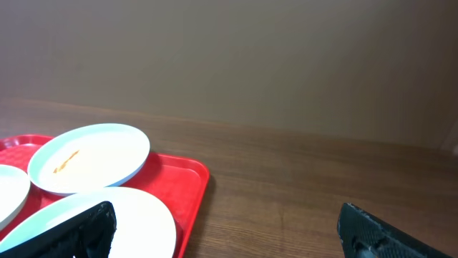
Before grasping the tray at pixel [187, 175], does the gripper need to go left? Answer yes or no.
yes
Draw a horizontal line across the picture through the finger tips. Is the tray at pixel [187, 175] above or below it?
above
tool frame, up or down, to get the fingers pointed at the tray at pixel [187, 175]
down
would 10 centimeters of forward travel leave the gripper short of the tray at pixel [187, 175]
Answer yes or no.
yes
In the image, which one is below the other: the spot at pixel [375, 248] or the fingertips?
the spot at pixel [375, 248]
